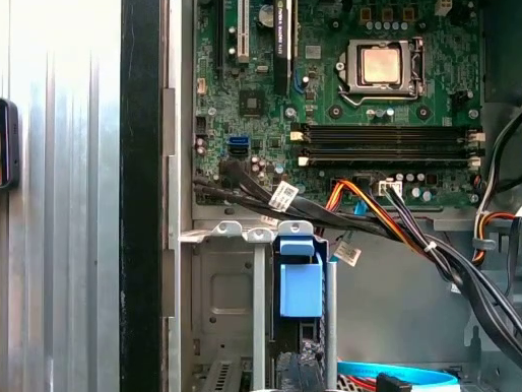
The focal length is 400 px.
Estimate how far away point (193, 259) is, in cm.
35.2
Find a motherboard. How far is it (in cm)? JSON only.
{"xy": [337, 71], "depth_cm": 33.9}
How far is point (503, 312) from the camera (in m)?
0.262
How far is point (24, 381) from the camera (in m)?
0.354
